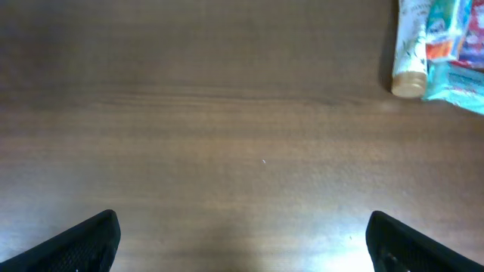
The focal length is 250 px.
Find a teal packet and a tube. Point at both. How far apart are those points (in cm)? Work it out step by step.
Teal packet: pixel (456, 82), depth: about 40.0 cm
Tube: pixel (409, 84), depth: about 39.3 cm
Difference in the image plane: about 8.3 cm
Depth difference = 40.0 - 39.3 = 0.7 cm
Total distance = sqrt(difference in the image plane^2 + depth difference^2) = sqrt(8.3^2 + 0.7^2) = 8.3 cm
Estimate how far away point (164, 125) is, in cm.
44.0
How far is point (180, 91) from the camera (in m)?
0.451
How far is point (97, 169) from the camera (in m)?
0.430
